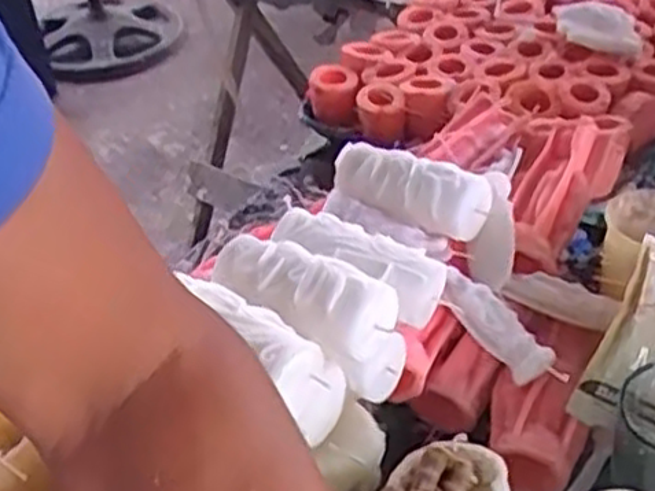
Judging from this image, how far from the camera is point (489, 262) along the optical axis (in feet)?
2.107

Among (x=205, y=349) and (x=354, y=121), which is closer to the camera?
(x=205, y=349)

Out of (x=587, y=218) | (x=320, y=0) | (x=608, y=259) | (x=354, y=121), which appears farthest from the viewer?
(x=320, y=0)

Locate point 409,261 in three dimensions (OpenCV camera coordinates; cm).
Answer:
(5.1, 1.0, 56.3)

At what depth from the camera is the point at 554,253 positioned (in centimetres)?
66.2

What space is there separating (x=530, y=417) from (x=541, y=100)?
13.02 inches

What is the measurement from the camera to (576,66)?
0.856m

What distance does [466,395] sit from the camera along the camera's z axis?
600mm

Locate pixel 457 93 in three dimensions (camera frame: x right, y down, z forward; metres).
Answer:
(0.120, -0.140, 0.838)

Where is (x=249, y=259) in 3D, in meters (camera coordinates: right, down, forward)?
(-0.047, 0.009, 0.546)

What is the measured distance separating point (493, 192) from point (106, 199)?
15.16 inches

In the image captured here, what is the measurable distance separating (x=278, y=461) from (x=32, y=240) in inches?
4.20

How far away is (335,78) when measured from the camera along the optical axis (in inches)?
34.97

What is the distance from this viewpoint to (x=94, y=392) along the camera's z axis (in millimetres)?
300

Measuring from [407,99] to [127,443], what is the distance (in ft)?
1.971

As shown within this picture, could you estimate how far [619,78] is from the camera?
84.2 cm

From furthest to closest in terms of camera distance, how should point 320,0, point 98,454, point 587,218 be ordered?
point 320,0 → point 587,218 → point 98,454

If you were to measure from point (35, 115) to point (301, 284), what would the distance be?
9.97 inches

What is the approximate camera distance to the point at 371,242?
22.66 inches

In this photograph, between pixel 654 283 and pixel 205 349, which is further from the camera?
pixel 654 283

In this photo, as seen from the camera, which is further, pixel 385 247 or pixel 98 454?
pixel 385 247

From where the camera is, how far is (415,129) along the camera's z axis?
0.814 meters

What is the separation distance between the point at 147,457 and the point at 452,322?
34.9 centimetres
